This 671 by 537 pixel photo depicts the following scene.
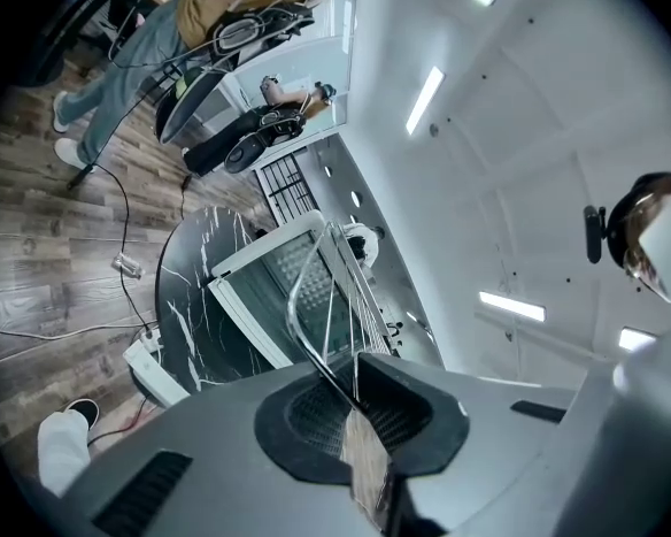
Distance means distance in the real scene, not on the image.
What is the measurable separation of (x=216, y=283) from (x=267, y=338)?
0.164 meters

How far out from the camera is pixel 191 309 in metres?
0.251

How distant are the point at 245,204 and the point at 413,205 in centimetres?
312.6

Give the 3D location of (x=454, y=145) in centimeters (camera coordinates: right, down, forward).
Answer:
(202.5, -218.4, 225.8)

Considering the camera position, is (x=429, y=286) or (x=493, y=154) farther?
(x=429, y=286)

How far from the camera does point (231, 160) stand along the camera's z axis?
1.347m

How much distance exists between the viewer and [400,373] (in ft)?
0.243

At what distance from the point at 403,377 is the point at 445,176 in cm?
374.3

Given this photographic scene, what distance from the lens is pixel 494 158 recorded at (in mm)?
1723

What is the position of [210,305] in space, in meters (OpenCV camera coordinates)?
(-0.242, 0.070, 0.298)

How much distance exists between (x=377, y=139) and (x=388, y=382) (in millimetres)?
4254

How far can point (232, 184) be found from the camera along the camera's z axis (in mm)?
2216

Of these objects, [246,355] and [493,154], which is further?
[493,154]

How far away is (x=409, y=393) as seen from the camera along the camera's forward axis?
0.060 meters

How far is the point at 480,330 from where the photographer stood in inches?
133.49

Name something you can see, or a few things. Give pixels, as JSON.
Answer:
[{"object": "rack", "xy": [324, 289]}, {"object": "oven", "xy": [263, 284]}]

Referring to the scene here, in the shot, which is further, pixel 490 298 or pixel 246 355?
pixel 490 298

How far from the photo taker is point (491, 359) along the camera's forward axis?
3247 mm
